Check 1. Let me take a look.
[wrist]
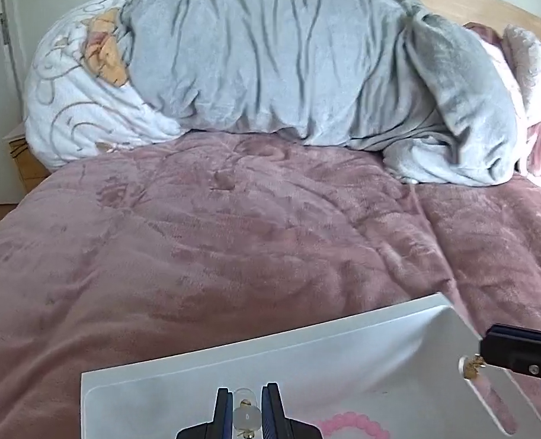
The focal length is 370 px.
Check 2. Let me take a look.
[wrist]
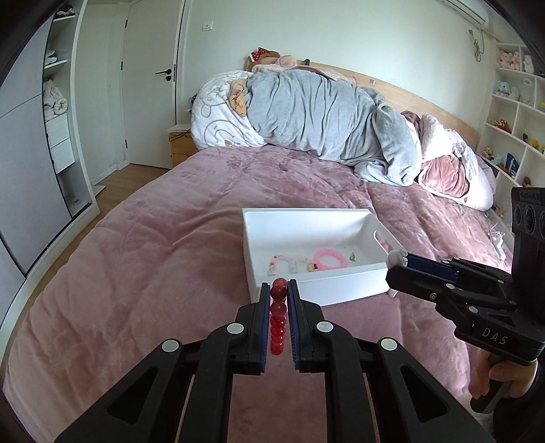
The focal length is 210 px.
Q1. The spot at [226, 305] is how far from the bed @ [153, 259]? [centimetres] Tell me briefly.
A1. Approximately 16.8 cm.

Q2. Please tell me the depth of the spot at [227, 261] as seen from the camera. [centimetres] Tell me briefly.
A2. Estimated at 39.1 cm.

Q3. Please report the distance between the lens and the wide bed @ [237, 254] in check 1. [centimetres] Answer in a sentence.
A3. The depth is 46.2 cm.

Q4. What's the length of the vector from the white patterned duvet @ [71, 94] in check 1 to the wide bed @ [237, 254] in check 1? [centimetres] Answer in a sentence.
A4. It's about 49.4 cm.

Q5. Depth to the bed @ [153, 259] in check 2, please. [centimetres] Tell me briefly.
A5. About 34.9 cm.

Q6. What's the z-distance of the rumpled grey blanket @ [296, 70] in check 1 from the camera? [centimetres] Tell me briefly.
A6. 69.7 cm from the camera.

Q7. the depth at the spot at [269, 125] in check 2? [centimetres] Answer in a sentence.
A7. Its depth is about 81.4 cm.

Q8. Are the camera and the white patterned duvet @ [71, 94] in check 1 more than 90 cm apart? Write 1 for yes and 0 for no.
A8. 0

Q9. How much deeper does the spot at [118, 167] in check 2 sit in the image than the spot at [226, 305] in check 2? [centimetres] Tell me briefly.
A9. 150.8 cm behind.

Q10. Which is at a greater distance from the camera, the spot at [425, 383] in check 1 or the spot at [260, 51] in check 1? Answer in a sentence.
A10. The spot at [260, 51] in check 1 is more distant.

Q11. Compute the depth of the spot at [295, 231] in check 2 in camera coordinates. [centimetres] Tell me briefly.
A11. Approximately 43.1 cm.

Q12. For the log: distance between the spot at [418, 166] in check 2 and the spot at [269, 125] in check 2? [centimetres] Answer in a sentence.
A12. That's roughly 67.5 cm.

